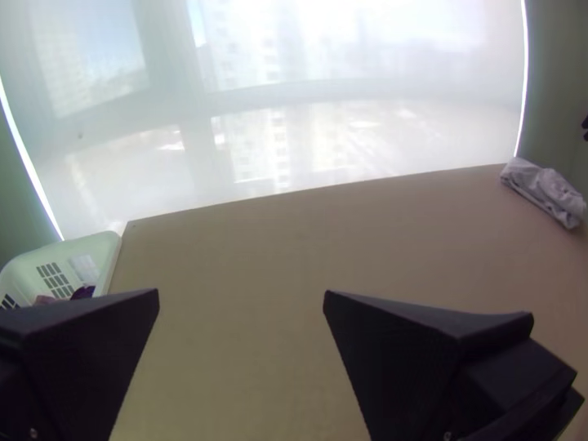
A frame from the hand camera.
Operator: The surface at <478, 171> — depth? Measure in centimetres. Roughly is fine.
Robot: 68cm
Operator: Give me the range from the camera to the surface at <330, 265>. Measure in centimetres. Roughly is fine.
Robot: 44cm
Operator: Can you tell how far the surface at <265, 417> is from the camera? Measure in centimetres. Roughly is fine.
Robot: 25cm
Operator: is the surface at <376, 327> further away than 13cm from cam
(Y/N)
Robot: N
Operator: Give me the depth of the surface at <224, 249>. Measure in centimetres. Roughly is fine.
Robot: 48cm
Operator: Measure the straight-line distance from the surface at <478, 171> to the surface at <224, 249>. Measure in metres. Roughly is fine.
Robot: 0.72m
